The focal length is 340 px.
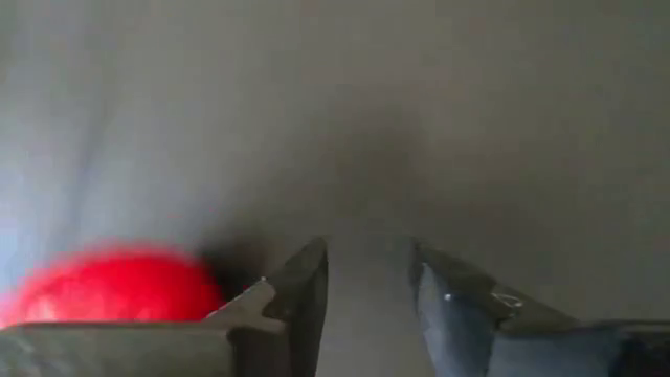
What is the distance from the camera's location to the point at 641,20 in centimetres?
10.6

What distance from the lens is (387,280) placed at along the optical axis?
0.413 ft

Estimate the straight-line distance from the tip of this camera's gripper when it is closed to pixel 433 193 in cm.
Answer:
3.2

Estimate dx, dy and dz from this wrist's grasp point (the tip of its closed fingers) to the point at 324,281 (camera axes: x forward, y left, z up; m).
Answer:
(-0.019, 0.014, -0.005)

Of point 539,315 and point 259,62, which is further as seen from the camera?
point 259,62

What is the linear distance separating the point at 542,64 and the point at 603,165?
1.56 inches

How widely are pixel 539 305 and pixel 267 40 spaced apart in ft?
0.37

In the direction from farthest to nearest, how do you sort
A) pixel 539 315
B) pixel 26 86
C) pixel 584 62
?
pixel 26 86, pixel 584 62, pixel 539 315

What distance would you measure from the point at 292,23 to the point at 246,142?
4.5cm

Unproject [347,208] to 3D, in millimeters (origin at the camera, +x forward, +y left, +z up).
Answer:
(124, -3, -6)

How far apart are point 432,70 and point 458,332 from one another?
0.274ft

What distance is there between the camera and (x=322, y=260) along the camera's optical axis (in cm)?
8.8

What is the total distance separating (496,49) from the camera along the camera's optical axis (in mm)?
112

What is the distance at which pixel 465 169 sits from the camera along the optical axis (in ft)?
0.39

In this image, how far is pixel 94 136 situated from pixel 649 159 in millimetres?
199

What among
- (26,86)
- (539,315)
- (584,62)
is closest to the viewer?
(539,315)

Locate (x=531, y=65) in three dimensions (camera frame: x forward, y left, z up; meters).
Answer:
(0.111, -0.064, 0.042)

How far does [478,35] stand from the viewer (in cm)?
11.2

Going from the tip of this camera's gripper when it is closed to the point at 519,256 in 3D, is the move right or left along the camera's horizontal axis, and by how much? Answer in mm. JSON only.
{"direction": "right", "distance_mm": 54}

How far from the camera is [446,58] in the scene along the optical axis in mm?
114

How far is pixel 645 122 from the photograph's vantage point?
0.359 feet

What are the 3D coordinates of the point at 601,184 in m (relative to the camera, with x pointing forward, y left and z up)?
(0.113, -0.089, 0.003)

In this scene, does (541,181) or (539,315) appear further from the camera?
(541,181)

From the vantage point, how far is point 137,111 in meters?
0.13

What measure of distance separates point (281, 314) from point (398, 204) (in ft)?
0.23

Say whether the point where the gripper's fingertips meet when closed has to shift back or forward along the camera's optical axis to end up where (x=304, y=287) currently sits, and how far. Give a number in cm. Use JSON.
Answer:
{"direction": "back", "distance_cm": 3.9}

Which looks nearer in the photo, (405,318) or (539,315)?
(539,315)
